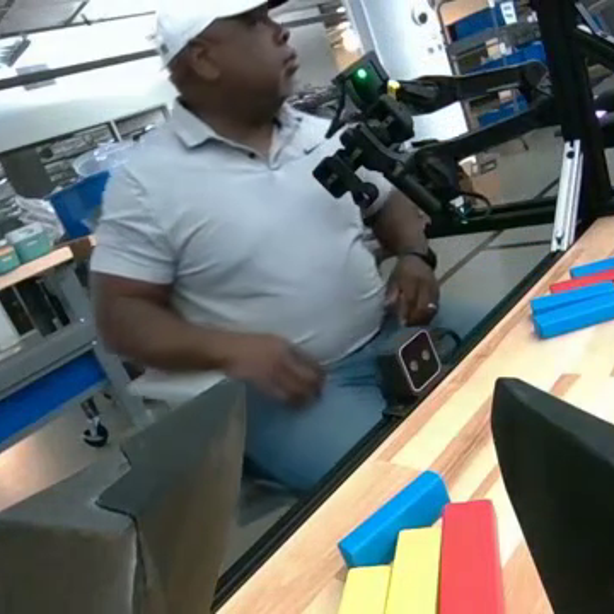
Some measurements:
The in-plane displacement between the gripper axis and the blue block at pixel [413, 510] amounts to 4.8 centimeters to the right and 17.5 centimeters down.
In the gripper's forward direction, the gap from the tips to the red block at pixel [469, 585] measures 11.1 centimeters.
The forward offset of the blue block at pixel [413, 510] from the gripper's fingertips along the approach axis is 17.4 centimeters.
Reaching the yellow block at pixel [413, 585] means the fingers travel 3.9 centimeters to the right, 17.7 centimeters down and 12.0 centimeters forward.
